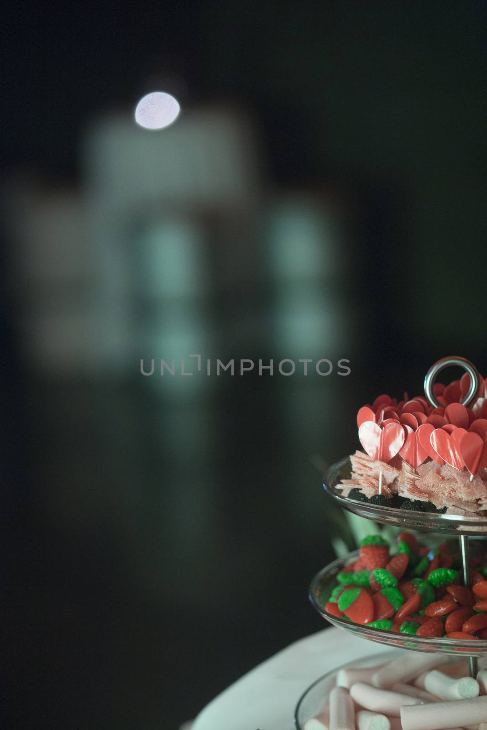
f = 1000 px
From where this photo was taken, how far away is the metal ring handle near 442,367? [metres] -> 0.920
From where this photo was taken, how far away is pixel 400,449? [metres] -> 0.902
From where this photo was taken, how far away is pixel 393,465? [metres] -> 0.915
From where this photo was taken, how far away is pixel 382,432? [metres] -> 0.910
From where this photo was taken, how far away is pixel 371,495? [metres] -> 0.882
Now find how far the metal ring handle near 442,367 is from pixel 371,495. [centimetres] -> 13.8
